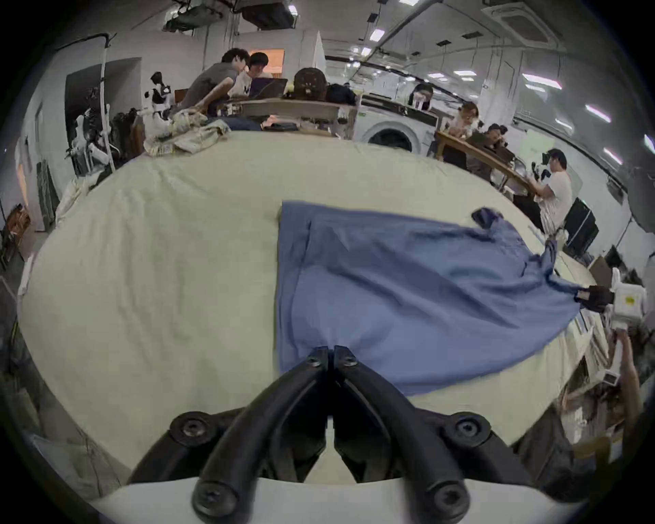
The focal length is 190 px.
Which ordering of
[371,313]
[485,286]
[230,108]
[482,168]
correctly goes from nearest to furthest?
[371,313] < [485,286] < [230,108] < [482,168]

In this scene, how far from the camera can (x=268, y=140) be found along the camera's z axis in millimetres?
633

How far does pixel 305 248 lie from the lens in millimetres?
224

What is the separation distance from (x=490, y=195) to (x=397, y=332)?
3.180 ft

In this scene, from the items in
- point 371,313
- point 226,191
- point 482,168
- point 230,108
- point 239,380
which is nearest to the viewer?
point 239,380

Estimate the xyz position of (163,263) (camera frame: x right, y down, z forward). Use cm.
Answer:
(-20.1, 0.1, 18.3)

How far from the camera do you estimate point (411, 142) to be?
3.803 ft

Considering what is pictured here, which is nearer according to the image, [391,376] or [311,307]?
[391,376]

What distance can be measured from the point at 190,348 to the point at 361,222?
0.26 metres

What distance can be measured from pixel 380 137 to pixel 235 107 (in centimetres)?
109.7

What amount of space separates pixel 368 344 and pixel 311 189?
29.6 centimetres

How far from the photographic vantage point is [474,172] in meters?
1.82

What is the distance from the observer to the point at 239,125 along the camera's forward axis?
105.7 centimetres

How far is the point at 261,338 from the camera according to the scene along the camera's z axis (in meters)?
0.15

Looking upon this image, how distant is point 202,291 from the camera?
17.2 centimetres

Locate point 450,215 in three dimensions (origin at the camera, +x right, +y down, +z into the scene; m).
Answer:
(0.288, -0.111, 0.389)

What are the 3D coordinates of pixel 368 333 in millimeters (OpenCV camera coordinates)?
(34, 59, 153)

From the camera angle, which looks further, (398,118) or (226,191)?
(398,118)

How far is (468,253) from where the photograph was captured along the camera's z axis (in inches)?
10.49

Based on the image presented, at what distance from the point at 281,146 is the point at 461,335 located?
68.6 cm

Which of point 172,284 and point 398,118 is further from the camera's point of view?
point 398,118

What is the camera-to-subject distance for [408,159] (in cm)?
73.4

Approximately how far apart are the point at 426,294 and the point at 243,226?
0.25m
